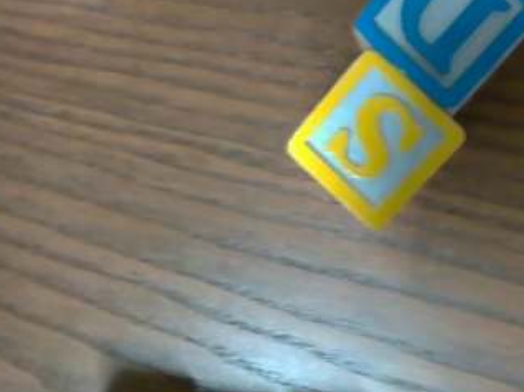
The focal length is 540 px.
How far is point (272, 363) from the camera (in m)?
0.167
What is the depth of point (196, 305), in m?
0.170
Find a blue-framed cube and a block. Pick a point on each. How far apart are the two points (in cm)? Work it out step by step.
Blue-framed cube: pixel (447, 18), depth ≈ 11.4 cm
Block: pixel (378, 137), depth ≈ 12.0 cm
Gap in the image plane ≈ 2.8 cm
Depth gap = 12.0 - 11.4 = 0.6 cm
Distance = √(gap in the image plane² + depth gap²) = √(2.8² + 0.6²) = 2.9 cm
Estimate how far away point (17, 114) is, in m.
0.173
